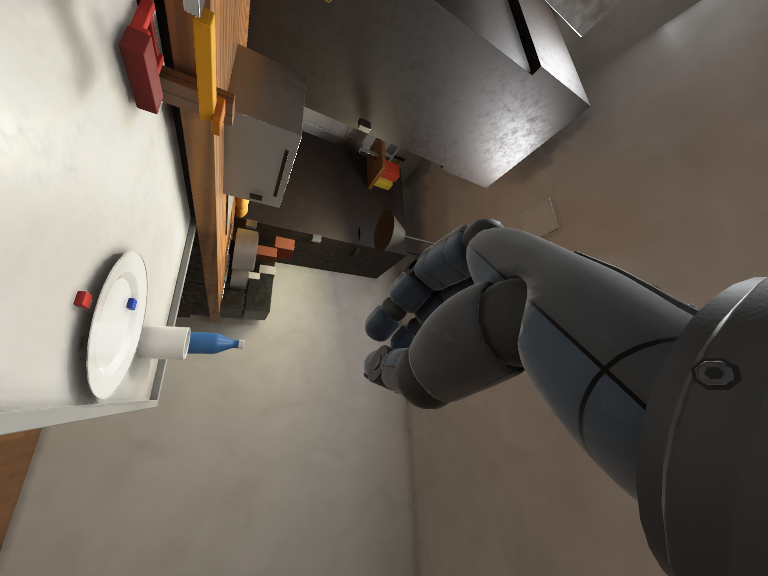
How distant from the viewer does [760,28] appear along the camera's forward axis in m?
1.27

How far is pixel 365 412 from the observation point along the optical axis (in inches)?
119.47

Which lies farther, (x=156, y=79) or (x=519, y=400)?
(x=519, y=400)

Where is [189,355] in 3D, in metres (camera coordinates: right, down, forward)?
(-1.713, 0.594, 2.445)

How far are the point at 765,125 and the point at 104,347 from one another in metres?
2.45

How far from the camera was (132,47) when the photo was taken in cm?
41.4

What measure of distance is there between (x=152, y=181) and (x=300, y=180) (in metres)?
2.21

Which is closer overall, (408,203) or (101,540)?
(101,540)

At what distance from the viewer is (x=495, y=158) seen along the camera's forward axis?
6.426 ft

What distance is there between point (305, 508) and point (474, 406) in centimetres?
177.4

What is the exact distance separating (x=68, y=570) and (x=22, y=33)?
10.074 ft

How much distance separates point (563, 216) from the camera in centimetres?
195.2

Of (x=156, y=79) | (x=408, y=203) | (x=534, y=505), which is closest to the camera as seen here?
(x=156, y=79)

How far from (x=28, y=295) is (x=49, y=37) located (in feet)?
0.90

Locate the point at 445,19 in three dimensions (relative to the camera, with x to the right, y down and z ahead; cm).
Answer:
(26.7, -116.4, 120.4)

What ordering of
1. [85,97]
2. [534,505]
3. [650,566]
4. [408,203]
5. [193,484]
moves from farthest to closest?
[408,203]
[193,484]
[534,505]
[650,566]
[85,97]

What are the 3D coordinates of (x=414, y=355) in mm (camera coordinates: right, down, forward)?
(10, 22, 89)

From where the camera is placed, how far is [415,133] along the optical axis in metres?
1.74

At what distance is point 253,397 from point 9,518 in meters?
1.47

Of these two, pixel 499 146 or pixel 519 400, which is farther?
pixel 519 400

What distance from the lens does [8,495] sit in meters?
1.69

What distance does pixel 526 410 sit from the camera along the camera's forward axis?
200.4 centimetres

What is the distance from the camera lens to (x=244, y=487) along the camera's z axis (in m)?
2.34
